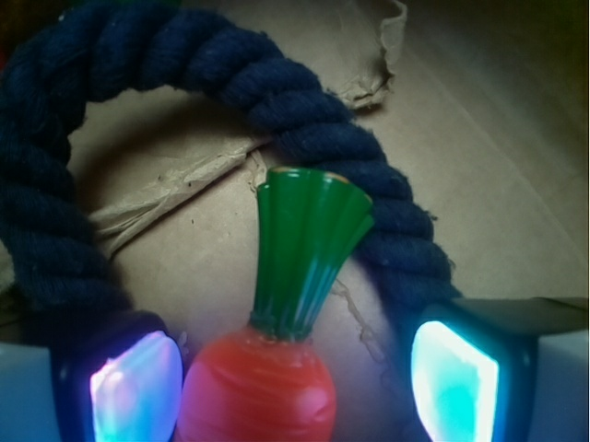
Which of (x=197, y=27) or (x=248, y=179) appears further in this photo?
(x=248, y=179)

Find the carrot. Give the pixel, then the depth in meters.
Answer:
(263, 378), 0.054 meters

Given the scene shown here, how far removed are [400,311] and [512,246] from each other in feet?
0.12

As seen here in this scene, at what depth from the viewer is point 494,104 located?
0.273ft

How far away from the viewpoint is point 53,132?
0.06 meters

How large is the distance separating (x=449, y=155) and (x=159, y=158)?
80 millimetres

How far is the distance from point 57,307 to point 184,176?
0.04 m

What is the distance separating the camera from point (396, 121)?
8.4 centimetres

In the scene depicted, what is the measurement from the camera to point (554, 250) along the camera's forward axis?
0.08m

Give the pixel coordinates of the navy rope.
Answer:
(55, 212)

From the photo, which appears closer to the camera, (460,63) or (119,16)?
(119,16)

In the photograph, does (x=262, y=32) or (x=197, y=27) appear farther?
(x=262, y=32)

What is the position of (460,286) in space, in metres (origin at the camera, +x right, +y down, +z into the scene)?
(0.047, 0.016, 0.077)

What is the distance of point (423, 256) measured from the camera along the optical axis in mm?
66

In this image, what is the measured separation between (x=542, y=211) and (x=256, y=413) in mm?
90

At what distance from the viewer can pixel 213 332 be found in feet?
0.25

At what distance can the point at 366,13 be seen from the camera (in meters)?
0.09

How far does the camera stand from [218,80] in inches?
2.55

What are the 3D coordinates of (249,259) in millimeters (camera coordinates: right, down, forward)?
(-8, 9, 79)
